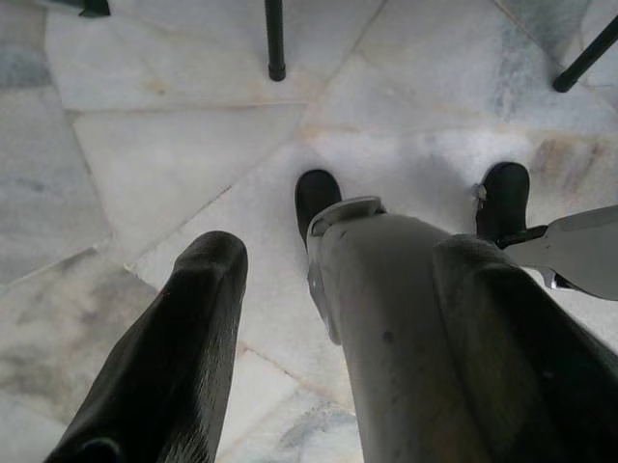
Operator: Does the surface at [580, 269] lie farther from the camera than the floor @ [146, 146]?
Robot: No.
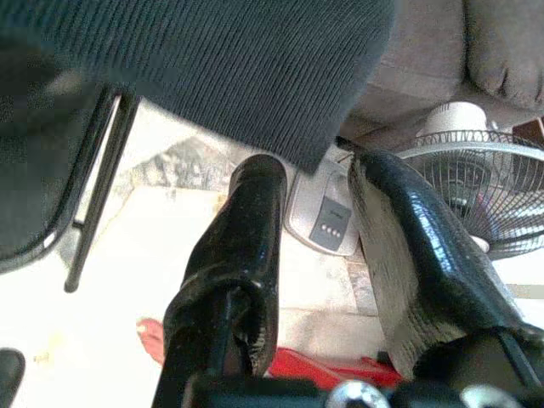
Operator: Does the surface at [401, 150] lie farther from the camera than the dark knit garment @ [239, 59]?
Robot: Yes.
